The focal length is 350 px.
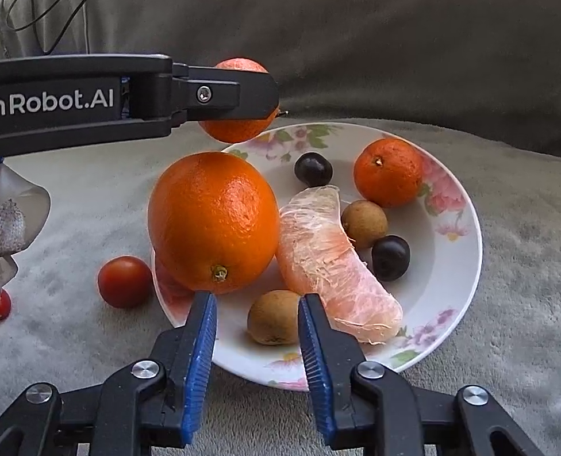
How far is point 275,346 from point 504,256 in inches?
5.78

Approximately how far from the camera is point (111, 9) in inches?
11.48

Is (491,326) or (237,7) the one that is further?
(237,7)

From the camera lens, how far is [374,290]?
0.152 metres

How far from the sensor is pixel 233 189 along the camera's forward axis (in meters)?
0.147

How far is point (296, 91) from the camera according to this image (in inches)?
12.31

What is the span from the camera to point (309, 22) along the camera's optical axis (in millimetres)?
258

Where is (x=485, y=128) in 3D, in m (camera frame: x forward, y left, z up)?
(0.266, -0.183, 0.085)

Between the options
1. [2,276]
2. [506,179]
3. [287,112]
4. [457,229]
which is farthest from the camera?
[287,112]

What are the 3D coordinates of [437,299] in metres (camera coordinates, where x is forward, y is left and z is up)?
(0.153, -0.074, -0.034)

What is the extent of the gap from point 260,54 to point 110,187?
178 millimetres

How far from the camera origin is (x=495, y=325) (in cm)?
15.8

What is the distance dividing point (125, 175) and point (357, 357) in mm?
259

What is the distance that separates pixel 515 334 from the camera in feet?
0.498

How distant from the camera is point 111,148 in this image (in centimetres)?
30.9

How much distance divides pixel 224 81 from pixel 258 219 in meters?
0.061

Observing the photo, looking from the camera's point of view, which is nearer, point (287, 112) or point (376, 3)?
point (376, 3)

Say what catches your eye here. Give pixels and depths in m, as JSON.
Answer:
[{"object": "plate", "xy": [453, 253], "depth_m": 0.167}]
